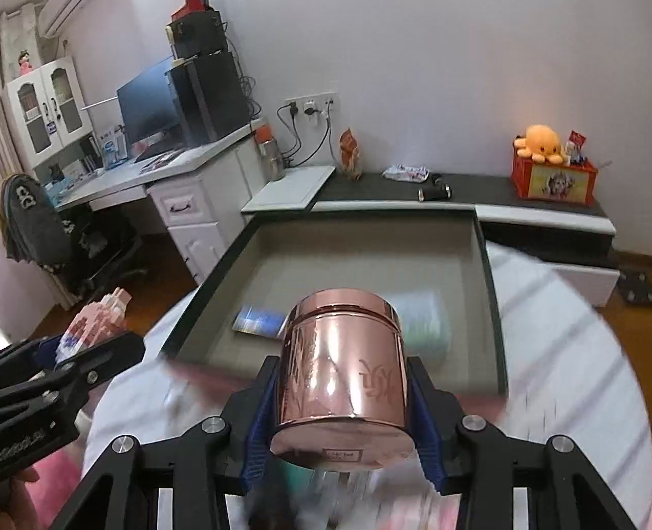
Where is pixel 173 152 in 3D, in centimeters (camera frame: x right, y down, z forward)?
(-66.5, -49.5, 120.1)

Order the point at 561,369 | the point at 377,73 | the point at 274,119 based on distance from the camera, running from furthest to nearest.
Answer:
1. the point at 274,119
2. the point at 377,73
3. the point at 561,369

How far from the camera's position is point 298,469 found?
0.176 metres

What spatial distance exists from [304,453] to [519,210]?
3.771ft

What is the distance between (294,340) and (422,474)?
6.34 inches

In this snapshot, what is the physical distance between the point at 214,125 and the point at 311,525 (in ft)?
4.238

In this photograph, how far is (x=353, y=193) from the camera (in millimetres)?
1255

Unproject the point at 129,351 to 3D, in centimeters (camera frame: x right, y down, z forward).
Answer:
(-10.0, 4.1, 13.3)

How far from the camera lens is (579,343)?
0.723 feet

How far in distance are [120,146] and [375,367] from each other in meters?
2.302

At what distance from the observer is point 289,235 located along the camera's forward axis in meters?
0.424

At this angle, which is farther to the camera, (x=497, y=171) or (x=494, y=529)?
(x=497, y=171)

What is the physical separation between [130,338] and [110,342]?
0.040ft

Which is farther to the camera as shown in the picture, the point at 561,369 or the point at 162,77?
the point at 162,77

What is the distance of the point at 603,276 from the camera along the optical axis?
2.794ft

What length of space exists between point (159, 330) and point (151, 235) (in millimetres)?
2303

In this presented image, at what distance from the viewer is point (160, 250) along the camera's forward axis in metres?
2.140

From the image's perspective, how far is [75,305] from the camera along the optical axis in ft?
5.395

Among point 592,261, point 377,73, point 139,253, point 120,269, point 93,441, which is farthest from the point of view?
point 139,253

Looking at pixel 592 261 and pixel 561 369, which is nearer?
pixel 561 369

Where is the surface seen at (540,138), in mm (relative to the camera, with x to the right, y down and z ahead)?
(758, -472, 877)

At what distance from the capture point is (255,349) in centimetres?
30.2

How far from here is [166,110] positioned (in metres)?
1.319
